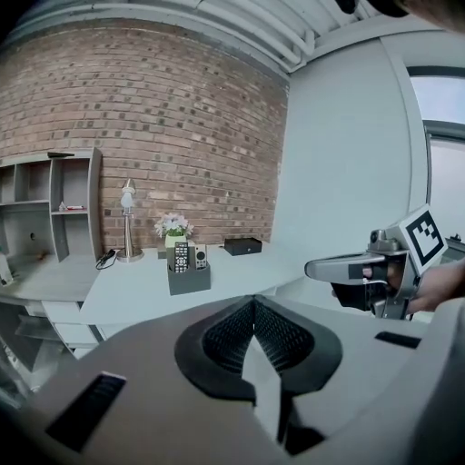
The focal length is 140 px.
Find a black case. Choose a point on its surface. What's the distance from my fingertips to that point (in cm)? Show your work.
Where the fingertips would meet: pixel (261, 293), depth ≈ 11.0 cm
Black case: pixel (246, 246), depth ≈ 93.6 cm
Forward = object depth - fingertip depth = 93.6 - 11.0 = 82.6 cm
Right of the fingertips ≈ -4.4 cm
Down from the fingertips ≈ 5.5 cm
Straight-line distance = √(forward² + right² + down²) = √(82.6² + (-4.4)² + 5.5²) = 82.9 cm
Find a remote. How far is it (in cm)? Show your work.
Position in the image: (182, 247)
Edge pixels: (181, 242), (181, 272)
Apparent span = 272 - 242 = 30 px
Real span ≈ 11.0 cm
Depth = focal length · real span / apparent span = 140 · 11.0 / 30 = 51.3 cm
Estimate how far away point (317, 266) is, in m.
0.167
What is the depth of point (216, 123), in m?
0.825
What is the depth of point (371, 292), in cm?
15.5
